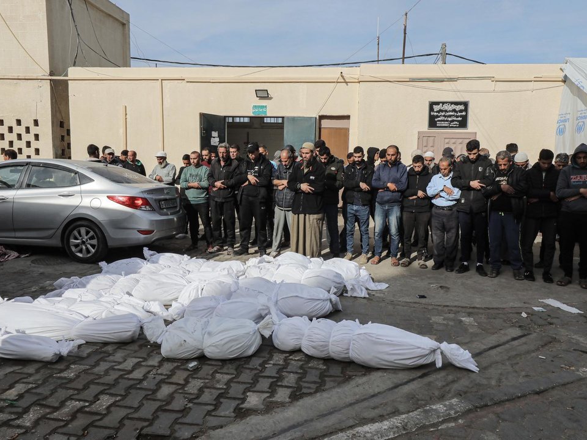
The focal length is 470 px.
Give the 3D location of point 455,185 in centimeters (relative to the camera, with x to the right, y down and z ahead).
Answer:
(244, -52, 698)

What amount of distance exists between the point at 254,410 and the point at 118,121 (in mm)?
12469

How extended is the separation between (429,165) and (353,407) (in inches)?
226

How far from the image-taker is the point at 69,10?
592 inches

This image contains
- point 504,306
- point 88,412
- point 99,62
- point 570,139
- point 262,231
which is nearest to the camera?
point 88,412

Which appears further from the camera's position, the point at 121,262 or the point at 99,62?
the point at 99,62

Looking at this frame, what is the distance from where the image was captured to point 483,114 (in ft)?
40.1

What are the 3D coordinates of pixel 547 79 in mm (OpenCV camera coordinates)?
(6503, -3606, 11801)

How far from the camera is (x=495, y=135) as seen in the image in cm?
1222

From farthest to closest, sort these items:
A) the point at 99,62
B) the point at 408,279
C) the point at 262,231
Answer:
the point at 99,62 → the point at 262,231 → the point at 408,279

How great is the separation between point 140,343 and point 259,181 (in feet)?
13.6

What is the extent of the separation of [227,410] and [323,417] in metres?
0.67

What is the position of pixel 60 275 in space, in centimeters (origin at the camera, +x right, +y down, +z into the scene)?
(-331, 79, 674)

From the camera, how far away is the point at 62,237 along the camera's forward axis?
7522mm

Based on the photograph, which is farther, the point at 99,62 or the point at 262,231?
the point at 99,62

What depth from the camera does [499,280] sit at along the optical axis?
6.79m

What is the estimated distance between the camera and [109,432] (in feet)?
9.75

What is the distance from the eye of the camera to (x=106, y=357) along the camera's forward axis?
4.08m

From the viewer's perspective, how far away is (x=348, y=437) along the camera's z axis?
296 cm

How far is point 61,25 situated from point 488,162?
45.5 ft

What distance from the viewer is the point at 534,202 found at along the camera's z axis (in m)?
6.73

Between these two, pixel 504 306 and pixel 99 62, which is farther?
pixel 99 62

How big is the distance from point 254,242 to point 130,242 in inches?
101
